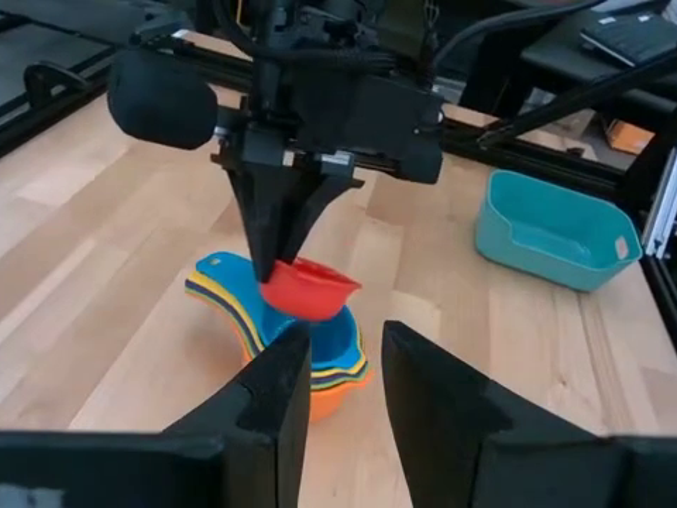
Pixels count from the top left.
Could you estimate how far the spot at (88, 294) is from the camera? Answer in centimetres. 35.6 centimetres.
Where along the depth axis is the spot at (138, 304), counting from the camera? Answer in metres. 0.361 metres.
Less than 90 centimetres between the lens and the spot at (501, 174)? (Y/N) Y.
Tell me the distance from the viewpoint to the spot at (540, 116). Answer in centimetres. 61.6 centimetres.
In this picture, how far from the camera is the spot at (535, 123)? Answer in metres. 0.622 metres.
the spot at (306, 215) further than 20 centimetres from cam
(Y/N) Y.
